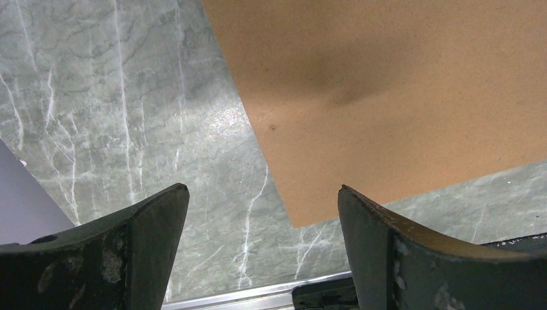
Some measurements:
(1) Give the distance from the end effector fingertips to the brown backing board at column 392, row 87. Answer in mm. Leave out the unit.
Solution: 117
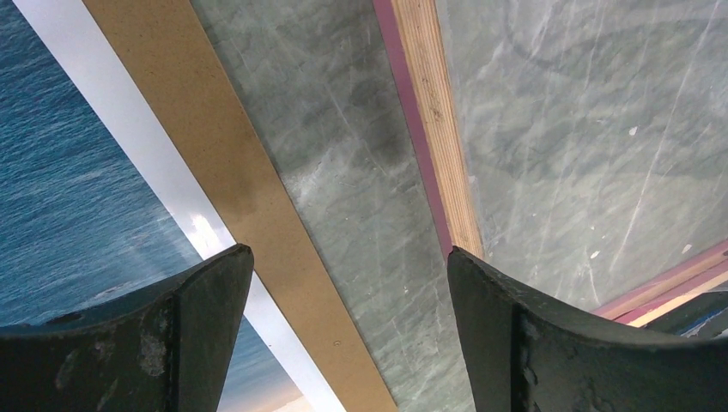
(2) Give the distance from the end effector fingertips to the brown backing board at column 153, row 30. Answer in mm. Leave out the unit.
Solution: 104
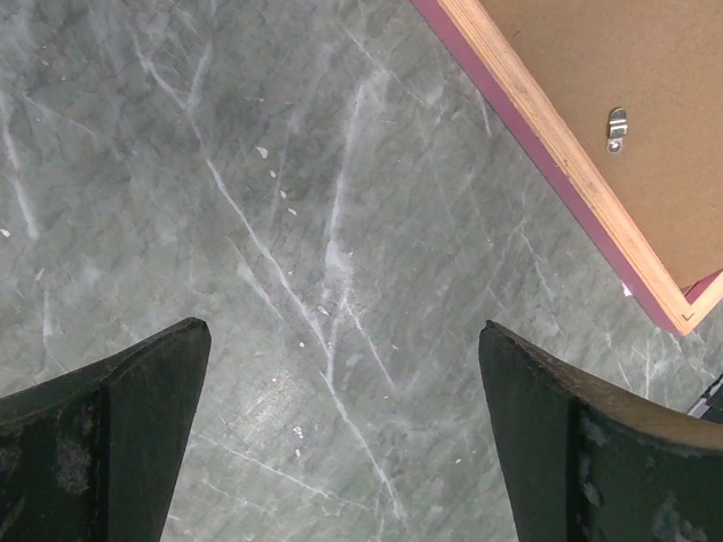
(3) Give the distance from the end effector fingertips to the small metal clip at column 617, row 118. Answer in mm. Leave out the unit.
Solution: 198
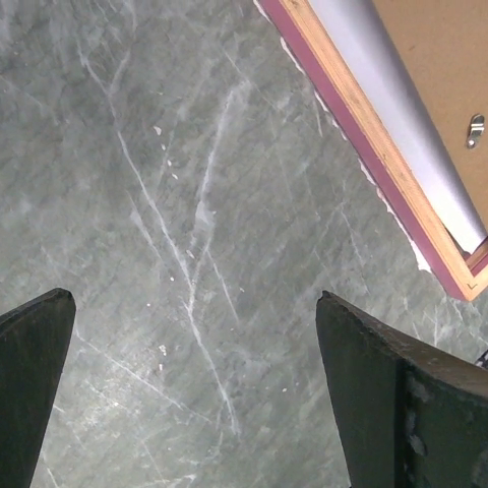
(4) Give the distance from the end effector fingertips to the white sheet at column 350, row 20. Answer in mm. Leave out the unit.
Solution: 242
